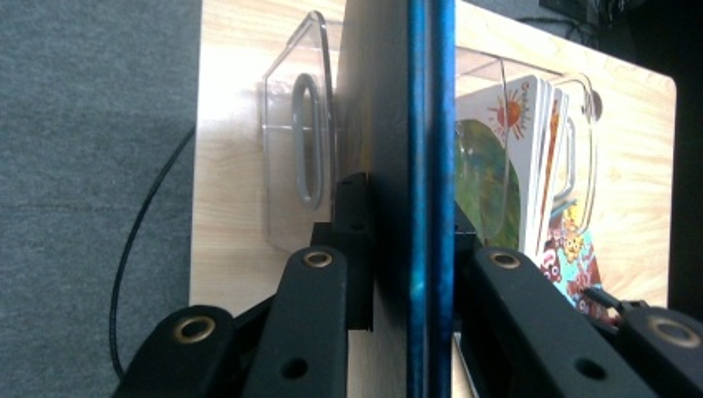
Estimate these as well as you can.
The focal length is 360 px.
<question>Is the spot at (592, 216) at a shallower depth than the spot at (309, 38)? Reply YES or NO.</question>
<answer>NO</answer>
